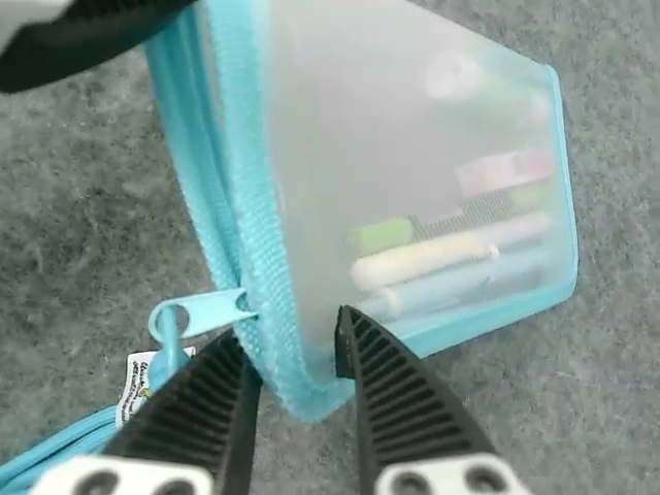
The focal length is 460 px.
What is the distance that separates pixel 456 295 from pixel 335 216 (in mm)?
68

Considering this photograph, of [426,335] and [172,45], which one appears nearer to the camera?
[172,45]

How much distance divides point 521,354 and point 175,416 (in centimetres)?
19.1

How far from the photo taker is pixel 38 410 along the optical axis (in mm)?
175

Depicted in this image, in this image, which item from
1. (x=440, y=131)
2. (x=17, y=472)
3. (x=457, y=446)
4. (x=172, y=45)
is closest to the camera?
(x=457, y=446)

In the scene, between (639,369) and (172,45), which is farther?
(639,369)

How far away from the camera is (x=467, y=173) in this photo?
0.224 meters

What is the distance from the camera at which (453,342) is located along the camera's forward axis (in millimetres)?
208

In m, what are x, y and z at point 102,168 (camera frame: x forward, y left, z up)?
(0.197, 0.100, 0.033)

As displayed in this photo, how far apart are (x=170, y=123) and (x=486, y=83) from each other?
0.182 metres

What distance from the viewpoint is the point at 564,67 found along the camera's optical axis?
0.285 metres

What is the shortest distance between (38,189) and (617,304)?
0.288 metres

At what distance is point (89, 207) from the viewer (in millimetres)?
193

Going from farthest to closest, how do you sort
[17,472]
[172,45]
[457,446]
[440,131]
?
[440,131] → [17,472] → [172,45] → [457,446]

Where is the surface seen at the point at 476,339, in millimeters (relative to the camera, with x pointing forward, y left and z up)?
(229, -68, -45)

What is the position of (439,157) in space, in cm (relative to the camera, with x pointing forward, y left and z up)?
(21.8, -4.7, 4.2)

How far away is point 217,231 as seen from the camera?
0.119 meters

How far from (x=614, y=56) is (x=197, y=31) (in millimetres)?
290

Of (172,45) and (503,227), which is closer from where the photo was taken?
(172,45)

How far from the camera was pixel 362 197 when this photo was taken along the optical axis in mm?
196

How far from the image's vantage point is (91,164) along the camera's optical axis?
0.196 meters

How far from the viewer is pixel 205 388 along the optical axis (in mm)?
97

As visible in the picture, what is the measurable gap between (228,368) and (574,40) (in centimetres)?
30.0
